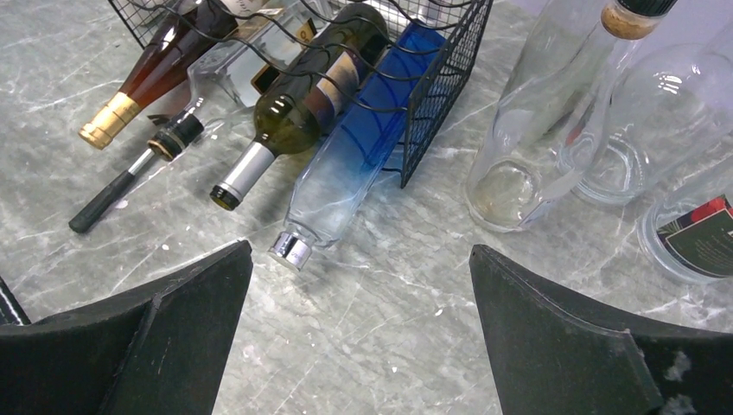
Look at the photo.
Query: With the picture turned half a revolution, where would the wine bottle near (301, 104) lie relative to the gripper, left or right?
Result: right
Query: If a horizontal line sweeps up the photo from its bottom edge, which would it touch first, the wine bottle near (301, 104) or the black handle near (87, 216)?
Result: the black handle
Query: After img = np.fliplr(img), which side of the black handle is the wine bottle near (301, 104) on, left or right?
Result: left
